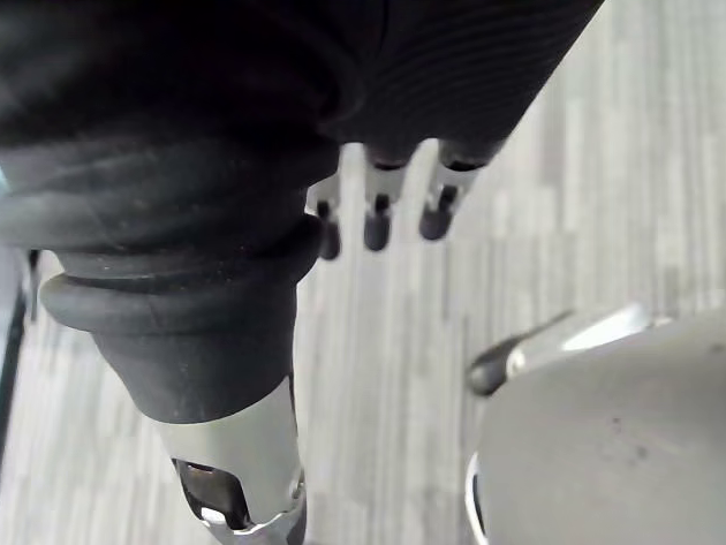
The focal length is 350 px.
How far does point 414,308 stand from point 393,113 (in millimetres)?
521

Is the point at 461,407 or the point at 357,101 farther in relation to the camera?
the point at 461,407

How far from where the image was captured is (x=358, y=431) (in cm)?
57.1

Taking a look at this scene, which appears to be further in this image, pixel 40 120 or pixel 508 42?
pixel 508 42

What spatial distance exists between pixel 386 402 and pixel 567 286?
0.325m

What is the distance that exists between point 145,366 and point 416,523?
0.597m

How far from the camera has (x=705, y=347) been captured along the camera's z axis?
11.9 centimetres

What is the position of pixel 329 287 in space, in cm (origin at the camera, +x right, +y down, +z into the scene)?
(-6.3, 2.7, 64.5)

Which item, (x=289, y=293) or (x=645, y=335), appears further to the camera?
(x=645, y=335)

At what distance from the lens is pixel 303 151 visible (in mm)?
57

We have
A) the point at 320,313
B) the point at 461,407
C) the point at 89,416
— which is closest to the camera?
the point at 461,407

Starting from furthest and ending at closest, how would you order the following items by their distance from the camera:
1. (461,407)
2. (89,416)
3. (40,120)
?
(89,416) > (461,407) > (40,120)

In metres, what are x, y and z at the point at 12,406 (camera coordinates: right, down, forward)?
(-0.984, 0.375, 0.924)

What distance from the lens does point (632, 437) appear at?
0.363ft

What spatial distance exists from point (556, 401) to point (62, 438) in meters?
1.128

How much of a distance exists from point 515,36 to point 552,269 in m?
0.517

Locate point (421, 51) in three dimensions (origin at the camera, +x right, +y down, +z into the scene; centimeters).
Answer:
(1.0, -3.9, 6.3)

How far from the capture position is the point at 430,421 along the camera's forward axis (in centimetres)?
54.1

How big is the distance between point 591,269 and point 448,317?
0.208 metres

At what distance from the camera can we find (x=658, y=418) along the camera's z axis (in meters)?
0.109

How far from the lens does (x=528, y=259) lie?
0.529 meters

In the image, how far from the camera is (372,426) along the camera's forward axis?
565 millimetres

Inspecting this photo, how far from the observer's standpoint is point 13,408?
920 mm
